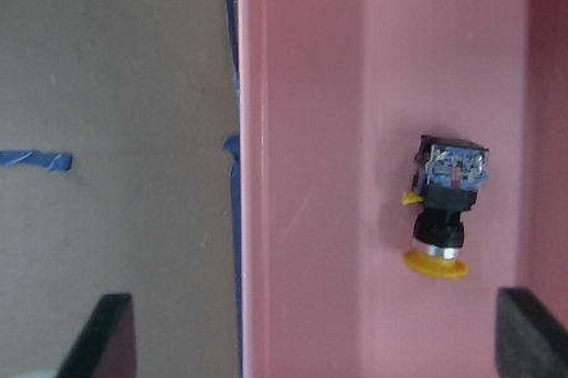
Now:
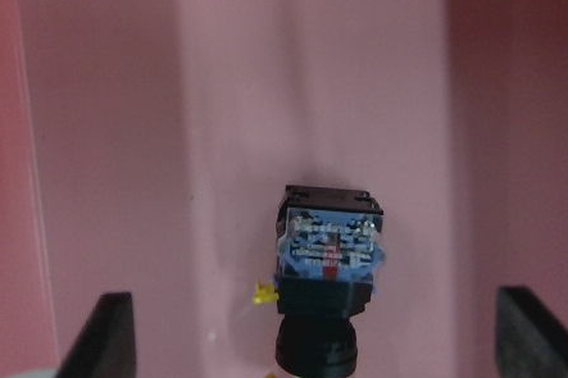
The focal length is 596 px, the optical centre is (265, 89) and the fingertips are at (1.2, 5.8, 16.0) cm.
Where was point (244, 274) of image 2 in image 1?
[390, 189]
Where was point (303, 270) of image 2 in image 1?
[439, 182]
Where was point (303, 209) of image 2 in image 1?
[442, 146]
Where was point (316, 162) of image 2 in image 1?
[440, 120]
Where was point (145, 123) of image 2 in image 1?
[337, 93]
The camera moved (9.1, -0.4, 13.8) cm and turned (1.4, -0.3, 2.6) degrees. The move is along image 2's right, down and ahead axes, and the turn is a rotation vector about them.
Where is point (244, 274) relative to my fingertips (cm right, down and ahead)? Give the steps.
In image 1: (390, 189)
Lens distortion: small
Corrected for the turn = (390, 189) rotated by (-1.4, 0.3, -2.6) degrees = (399, 198)
Parallax in x = 399 - 244 = 155 px
Pixels from centre = 399 - 265 = 134 px
Depth = (focal length × move right - pixels from centre × move ahead) / parallax = (596 × 9.1 - 134 × 13.8) / 155 = (5423.6 - 1849.2) / 155 = 3574.4 / 155 = 23.1 cm
Right of the camera = (x - centre x) × depth / focal length = (244 - 265) × 23.1 / 596 = -0.8 cm
Down from the camera = (y - centre y) × depth / focal length = (274 - 89) × 23.1 / 596 = 7.2 cm
From the fingertips = (right, down, depth) - fingertips = (-0.8, 7.2, 23.1) - (1.2, 5.8, 16.0) = (-2.0, 1.4, 7.1) cm
Between the fingers? no
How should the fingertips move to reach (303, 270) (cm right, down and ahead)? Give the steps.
In image 1: (439, 182)
Lens distortion: small
Corrected for the turn = (439, 182) rotated by (-1.4, 0.3, -2.6) degrees = (447, 189)
Parallax in x = 447 - 303 = 144 px
Pixels from centre = 447 - 265 = 182 px
Depth = (focal length × move right - pixels from centre × move ahead) / parallax = (596 × 9.1 - 182 × 13.8) / 144 = (5423.6 - 2511.6) / 144 = 2912 / 144 = 20.2 cm
Right of the camera = (x - centre x) × depth / focal length = (303 - 265) × 20.2 / 596 = 1.3 cm
Down from the camera = (y - centre y) × depth / focal length = (270 - 89) × 20.2 / 596 = 6.1 cm
From the fingertips = (right, down, depth) - fingertips = (1.3, 6.1, 20.2) - (1.2, 5.8, 16.0) = (0.1, 0.3, 4.2) cm
Between the fingers? no
